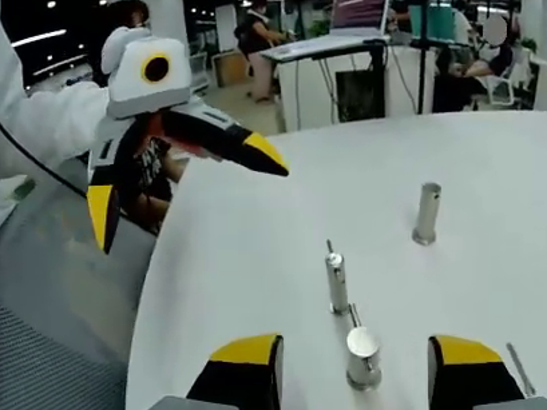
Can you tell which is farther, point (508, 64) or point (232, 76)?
point (232, 76)

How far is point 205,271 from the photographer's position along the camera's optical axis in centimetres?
30.1

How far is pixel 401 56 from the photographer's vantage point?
5.447 ft

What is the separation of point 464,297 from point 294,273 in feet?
0.535

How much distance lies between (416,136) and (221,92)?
5094 millimetres

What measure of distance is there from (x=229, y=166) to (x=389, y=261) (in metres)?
0.338

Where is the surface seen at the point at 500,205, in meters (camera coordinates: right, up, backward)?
(0.286, 0.002, -0.276)

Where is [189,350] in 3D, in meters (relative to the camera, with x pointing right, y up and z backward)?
(-0.082, -0.127, -0.223)

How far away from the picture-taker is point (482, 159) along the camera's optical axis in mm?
368

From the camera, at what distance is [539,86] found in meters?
1.906

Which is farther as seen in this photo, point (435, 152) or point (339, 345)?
point (435, 152)

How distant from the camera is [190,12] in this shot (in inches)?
172.05

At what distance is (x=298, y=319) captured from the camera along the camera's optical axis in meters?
0.228

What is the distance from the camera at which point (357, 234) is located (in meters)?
0.296

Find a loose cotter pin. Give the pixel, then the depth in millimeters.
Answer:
(518, 369), 126 millimeters

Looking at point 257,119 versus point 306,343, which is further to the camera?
point 257,119

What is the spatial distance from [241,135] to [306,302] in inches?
6.21

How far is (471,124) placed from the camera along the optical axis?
0.486 metres
